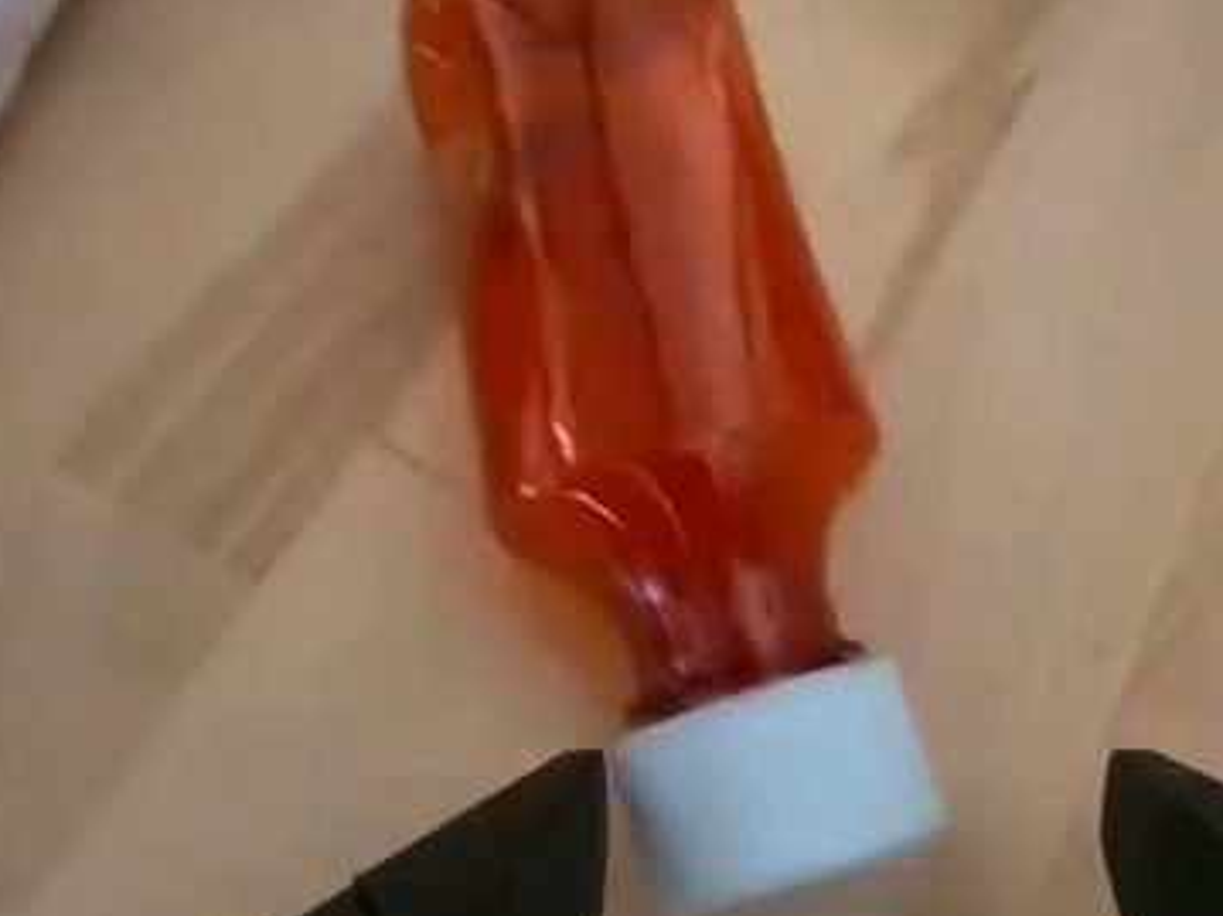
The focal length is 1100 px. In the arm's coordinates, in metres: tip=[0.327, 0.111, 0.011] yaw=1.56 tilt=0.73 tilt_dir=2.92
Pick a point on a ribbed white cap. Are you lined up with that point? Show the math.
Ribbed white cap: at (781, 788)
Where the gripper would land if lowered straight down: (851, 791)
Gap right in the image ~ -0.009 m
Gap up in the image ~ -0.002 m
Image right, in the arm's axes = (cos(yaw), sin(yaw)) = (cos(1.56), sin(1.56)) = (0.011, 1.000)
Image up, in the arm's axes = (-sin(yaw), cos(yaw)) = (-1.000, 0.011)
Move = gap right * image right + gap up * image up = -0.009 * (0.011, 1.000) + (-0.002) * (-1.000, 0.011) = (0.002, -0.009) m
New position = tip + move = (0.327, 0.111) + (0.002, -0.009) = (0.329, 0.102) m
Distance to move = sqrt(0.002**2 + (-0.009)**2) = 0.009 m
Lined up (within 0.02 m)? 0.009 < 0.02, so yes
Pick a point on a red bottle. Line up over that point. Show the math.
Red bottle: at (676, 417)
Where the gripper would land if lowered straight down: (851, 791)
Gap right in the image ~ -0.020 m
Gap up in the image ~ 0.031 m
Image right, in the arm's axes = (cos(yaw), sin(yaw)) = (cos(1.56), sin(1.56)) = (0.011, 1.000)
Image up, in the arm's axes = (-sin(yaw), cos(yaw)) = (-1.000, 0.011)
Move = gap right * image right + gap up * image up = -0.020 * (0.011, 1.000) + 0.031 * (-1.000, 0.011) = (-0.031, -0.020) m
New position = tip + move = (0.327, 0.111) + (-0.031, -0.020) = (0.296, 0.091) m
Distance to move = sqrt((-0.031)**2 + (-0.020)**2) = 0.037 m
Lined up before moving (within 0.02 m)? 0.037 >= 0.02, so no
